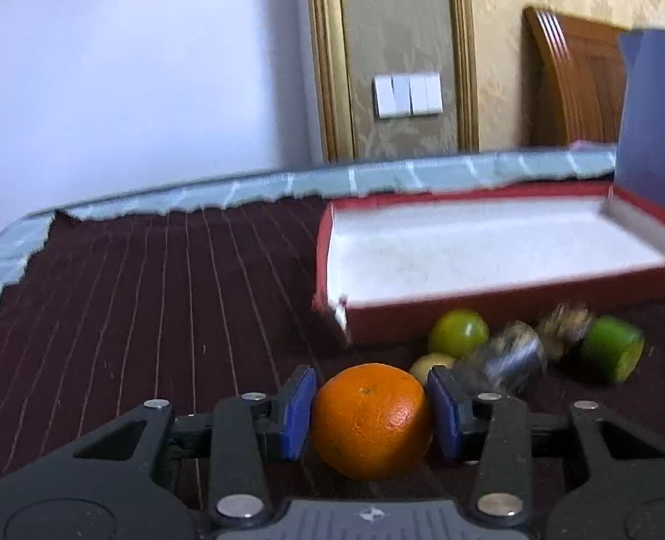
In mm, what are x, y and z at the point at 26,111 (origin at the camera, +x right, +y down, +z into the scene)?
(-712, -359, 796)

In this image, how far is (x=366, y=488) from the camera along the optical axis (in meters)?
0.17

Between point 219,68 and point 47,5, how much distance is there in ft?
1.54

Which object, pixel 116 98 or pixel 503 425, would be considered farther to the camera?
pixel 116 98

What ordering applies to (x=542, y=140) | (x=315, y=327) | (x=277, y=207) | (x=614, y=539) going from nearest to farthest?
(x=614, y=539) → (x=315, y=327) → (x=277, y=207) → (x=542, y=140)

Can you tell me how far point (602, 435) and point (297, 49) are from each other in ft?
3.38

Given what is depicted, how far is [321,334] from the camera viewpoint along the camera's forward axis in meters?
0.29

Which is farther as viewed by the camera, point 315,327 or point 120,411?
point 315,327

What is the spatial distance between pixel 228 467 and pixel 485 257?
0.33m

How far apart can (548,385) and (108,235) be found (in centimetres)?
51.8

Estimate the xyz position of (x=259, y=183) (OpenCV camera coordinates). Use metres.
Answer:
(-0.115, -0.134, 0.677)

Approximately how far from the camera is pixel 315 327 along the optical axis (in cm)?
29.7

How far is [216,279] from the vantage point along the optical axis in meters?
0.38

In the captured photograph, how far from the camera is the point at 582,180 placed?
535 millimetres

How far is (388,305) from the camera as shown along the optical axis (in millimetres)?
249

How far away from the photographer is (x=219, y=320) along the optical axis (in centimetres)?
31.7

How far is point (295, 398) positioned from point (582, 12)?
153.6 centimetres

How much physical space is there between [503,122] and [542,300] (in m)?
1.05

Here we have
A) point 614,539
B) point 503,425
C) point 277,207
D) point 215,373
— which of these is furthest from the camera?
point 277,207

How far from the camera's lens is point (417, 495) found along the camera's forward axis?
16.5cm

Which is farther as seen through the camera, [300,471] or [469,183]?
[469,183]

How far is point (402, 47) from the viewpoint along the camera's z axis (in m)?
0.93

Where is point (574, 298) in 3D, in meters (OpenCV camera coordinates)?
(0.154, 0.018, 0.254)
